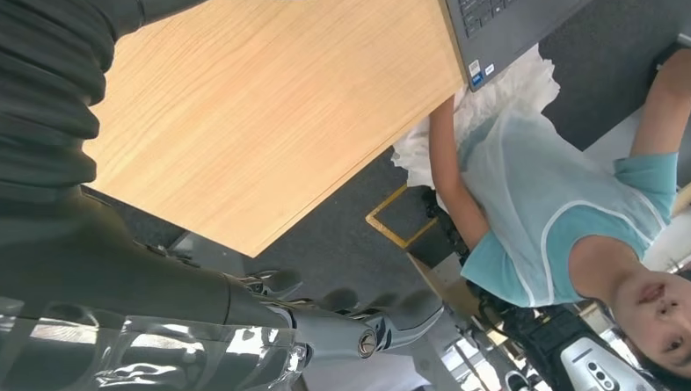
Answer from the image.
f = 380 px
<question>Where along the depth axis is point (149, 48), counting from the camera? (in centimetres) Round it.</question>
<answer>roughly 35 centimetres</answer>
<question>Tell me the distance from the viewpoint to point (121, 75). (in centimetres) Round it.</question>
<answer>roughly 36 centimetres</answer>
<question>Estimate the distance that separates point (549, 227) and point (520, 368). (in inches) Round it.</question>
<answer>roughly 47 inches</answer>
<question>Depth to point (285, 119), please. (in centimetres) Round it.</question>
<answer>roughly 48 centimetres</answer>
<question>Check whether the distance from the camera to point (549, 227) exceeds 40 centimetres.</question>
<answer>yes</answer>
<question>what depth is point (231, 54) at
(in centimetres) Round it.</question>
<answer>roughly 39 centimetres</answer>
